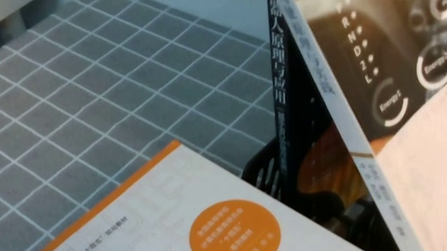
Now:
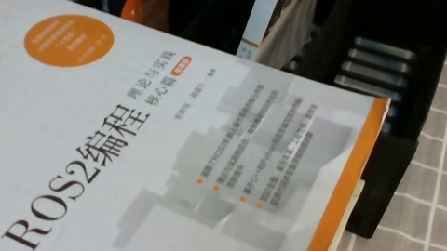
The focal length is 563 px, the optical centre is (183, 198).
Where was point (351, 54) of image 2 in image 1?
out of view
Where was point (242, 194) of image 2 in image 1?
out of view
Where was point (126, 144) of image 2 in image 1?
out of view
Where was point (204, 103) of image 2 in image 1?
out of view
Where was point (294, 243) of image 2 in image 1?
out of view
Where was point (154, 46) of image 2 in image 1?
out of view
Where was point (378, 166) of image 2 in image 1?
out of view
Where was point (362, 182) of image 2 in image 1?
out of view
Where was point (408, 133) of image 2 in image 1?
out of view
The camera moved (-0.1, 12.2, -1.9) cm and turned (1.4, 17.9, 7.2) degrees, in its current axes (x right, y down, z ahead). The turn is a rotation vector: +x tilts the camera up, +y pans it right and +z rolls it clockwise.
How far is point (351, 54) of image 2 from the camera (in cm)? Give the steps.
In image 1: out of view, so can't triangulate
Depth ≈ 54.6 cm
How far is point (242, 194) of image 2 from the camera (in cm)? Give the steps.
In image 1: out of view, so can't triangulate
Depth ≈ 26.2 cm
